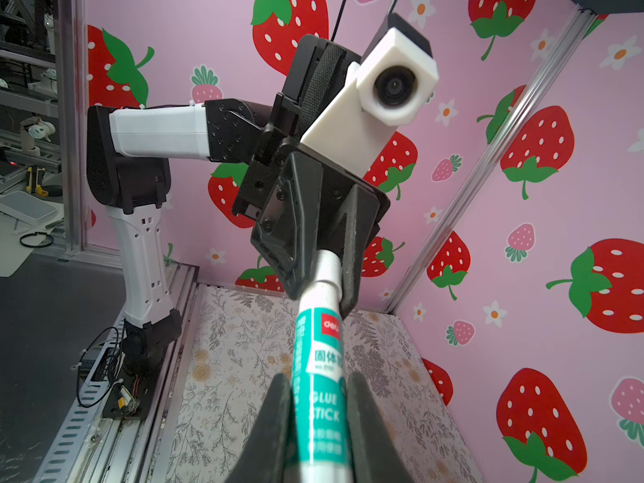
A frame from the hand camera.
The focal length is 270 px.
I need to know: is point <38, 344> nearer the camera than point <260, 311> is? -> Yes.
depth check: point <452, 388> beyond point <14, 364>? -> Yes.
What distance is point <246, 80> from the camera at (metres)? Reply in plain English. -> Depth: 0.577 m.
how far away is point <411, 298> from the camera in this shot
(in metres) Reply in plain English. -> The depth is 0.991 m.
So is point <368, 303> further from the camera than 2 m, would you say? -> No.
